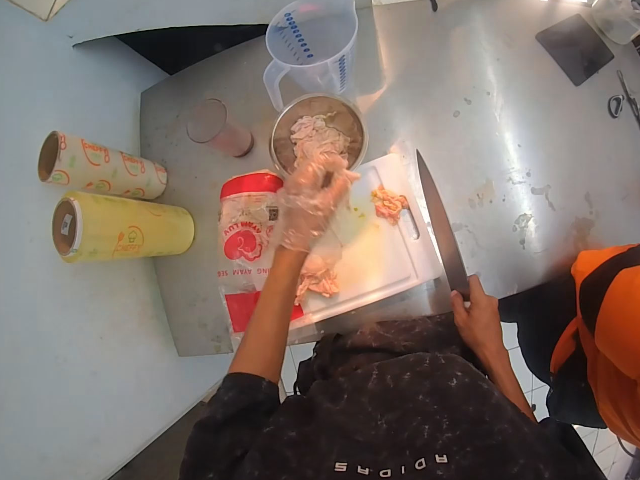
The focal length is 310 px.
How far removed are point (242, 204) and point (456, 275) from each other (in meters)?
0.398

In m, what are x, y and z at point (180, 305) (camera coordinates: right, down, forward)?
(-0.327, 0.152, 0.653)

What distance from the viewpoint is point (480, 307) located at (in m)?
0.398

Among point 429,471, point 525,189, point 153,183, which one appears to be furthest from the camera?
point 153,183

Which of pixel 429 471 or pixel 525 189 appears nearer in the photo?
pixel 429 471

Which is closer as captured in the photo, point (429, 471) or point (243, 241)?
point (429, 471)

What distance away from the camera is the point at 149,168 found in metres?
0.589

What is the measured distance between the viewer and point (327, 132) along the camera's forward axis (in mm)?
563

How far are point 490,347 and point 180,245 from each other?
608 mm

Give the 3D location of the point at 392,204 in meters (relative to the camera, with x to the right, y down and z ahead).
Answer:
(0.132, -0.065, 0.549)

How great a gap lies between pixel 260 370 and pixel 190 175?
47.7 cm

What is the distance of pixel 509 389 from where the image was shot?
343mm

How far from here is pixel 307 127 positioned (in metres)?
0.569

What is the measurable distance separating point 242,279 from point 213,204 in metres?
0.187

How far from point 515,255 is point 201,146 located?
70.6 cm

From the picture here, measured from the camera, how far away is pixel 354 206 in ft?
1.854

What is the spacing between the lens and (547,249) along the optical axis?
0.503m

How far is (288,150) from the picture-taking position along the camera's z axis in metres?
0.580

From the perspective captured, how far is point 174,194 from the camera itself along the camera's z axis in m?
0.653

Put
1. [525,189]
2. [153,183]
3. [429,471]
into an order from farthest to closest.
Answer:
[153,183] → [525,189] → [429,471]

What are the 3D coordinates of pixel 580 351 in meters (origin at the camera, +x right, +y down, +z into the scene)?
(0.442, 0.196, 0.359)

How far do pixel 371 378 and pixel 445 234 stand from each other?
0.239 meters
